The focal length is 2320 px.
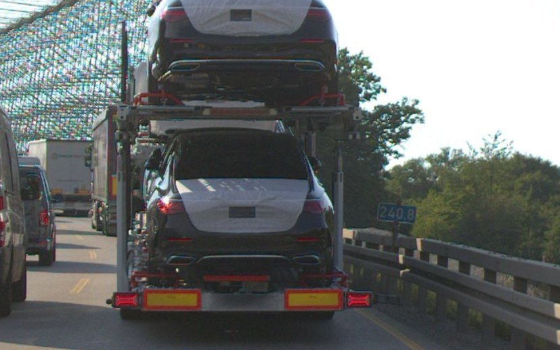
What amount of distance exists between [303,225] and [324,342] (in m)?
1.35

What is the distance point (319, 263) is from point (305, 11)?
239 centimetres

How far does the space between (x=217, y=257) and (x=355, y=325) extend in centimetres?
402

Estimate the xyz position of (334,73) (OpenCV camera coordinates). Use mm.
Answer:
(525, -965, 22142)

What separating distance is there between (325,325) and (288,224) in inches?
151

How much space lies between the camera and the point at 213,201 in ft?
72.3

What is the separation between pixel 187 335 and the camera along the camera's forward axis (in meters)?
24.0

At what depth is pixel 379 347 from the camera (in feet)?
73.8

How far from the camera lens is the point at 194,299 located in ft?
72.9

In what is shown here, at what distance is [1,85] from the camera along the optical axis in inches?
1028

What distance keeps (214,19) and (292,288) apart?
10.8 feet

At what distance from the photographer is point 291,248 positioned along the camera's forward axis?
78.5 feet

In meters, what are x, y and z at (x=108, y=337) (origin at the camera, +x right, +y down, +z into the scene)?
(-1.74, 1.63, 23.38)

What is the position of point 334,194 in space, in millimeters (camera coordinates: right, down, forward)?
(533, 191, 22424)

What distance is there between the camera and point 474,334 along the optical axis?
83.1ft

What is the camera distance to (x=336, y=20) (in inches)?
874

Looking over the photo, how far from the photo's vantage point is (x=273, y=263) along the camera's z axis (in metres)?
22.0

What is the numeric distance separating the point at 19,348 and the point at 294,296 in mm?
2698
